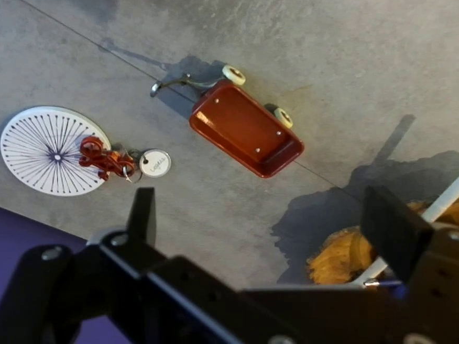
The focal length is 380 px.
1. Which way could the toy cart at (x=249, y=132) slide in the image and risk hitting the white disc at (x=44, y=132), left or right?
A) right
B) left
B) left
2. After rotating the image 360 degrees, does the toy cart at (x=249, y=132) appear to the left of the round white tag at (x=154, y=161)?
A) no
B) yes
A) no
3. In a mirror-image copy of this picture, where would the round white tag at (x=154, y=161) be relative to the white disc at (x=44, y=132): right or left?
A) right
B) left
B) left
